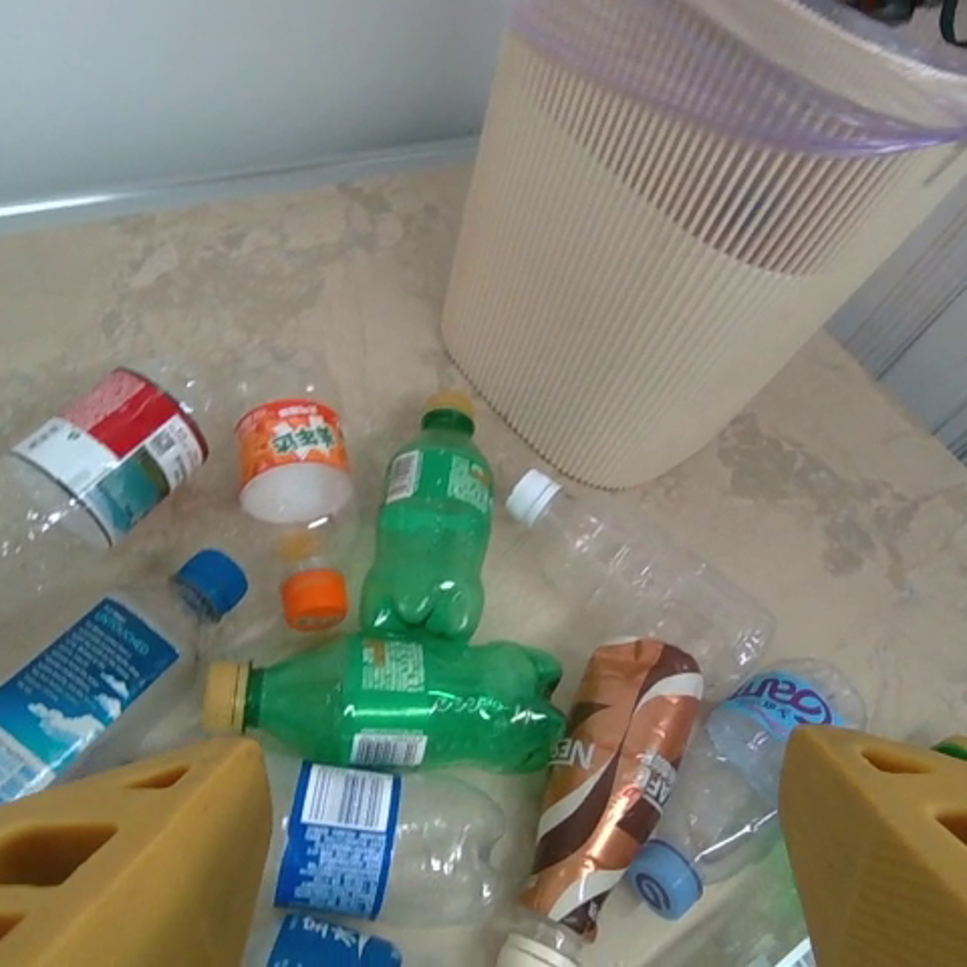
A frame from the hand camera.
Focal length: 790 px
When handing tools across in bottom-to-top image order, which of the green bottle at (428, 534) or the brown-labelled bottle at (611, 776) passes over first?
The brown-labelled bottle.
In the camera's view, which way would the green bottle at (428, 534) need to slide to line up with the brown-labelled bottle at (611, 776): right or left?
Right.
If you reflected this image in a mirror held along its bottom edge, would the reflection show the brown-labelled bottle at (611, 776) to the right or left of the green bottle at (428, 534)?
Right.
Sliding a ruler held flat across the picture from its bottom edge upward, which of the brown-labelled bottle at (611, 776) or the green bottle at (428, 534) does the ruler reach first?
The brown-labelled bottle.
